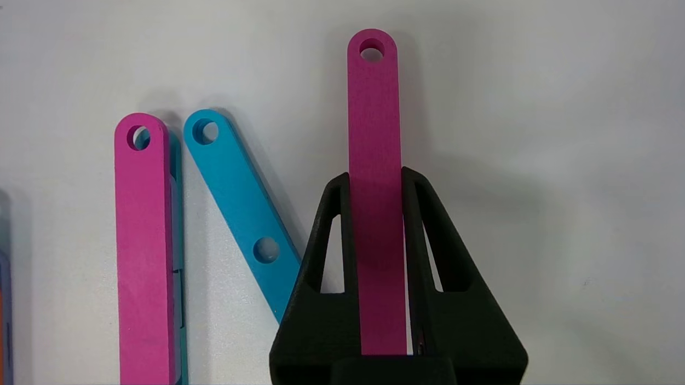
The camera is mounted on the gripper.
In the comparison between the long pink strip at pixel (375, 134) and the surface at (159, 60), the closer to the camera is the long pink strip at pixel (375, 134).
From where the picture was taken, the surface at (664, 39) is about 12.9 cm away.
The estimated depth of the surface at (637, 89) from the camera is 12.9 cm.
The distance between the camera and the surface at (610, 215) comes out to 12.9 cm.
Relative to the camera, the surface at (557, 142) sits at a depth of 13.1 cm.
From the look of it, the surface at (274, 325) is 14.0 cm from the camera.
